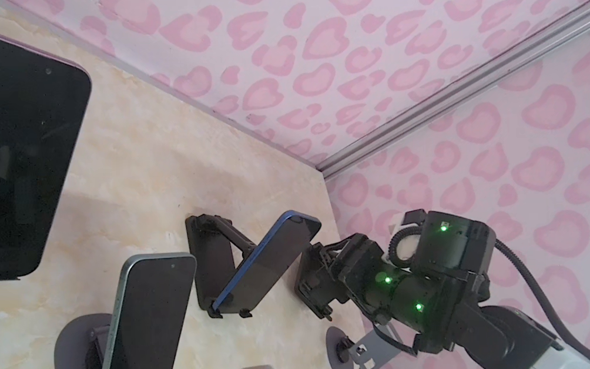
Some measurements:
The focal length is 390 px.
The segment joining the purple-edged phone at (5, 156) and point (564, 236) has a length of 31 inches.
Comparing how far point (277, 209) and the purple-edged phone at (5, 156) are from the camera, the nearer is the purple-edged phone at (5, 156).
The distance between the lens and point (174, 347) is 12 inches.
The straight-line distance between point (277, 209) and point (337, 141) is 10 inches.
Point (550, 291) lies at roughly 27 inches from the camera.
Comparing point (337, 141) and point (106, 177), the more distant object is point (337, 141).
